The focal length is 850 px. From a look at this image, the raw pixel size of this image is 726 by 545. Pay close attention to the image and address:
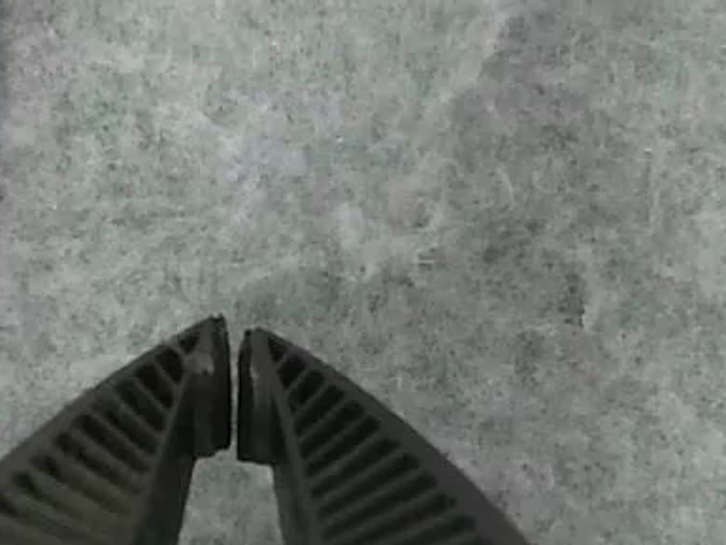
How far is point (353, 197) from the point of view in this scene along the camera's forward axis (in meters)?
0.15

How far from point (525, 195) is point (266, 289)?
5.0 centimetres

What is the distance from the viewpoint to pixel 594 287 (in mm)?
161

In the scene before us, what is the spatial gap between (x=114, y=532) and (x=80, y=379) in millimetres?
53

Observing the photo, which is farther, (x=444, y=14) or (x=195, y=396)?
(x=444, y=14)

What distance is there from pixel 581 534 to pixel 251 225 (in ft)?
0.26

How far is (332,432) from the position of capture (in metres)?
0.11

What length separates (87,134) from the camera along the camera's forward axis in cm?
13.7

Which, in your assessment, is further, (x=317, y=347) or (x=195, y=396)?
(x=317, y=347)

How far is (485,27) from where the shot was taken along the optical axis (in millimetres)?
158

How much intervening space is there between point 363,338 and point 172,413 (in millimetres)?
50

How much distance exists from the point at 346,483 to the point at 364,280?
5.7cm

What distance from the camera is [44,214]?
5.32 inches

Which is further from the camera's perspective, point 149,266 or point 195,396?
point 149,266

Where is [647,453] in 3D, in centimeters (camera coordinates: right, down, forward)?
(5.0, 3.2, 16.2)

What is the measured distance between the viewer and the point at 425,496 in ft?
0.31

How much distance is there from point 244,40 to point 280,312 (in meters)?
0.05

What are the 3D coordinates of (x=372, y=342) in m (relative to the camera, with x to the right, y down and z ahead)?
(0.002, 0.012, 0.149)

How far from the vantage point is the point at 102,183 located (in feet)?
0.45

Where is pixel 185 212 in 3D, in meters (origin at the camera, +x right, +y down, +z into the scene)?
(-0.030, -0.010, 0.142)

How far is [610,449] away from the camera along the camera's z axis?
0.16m
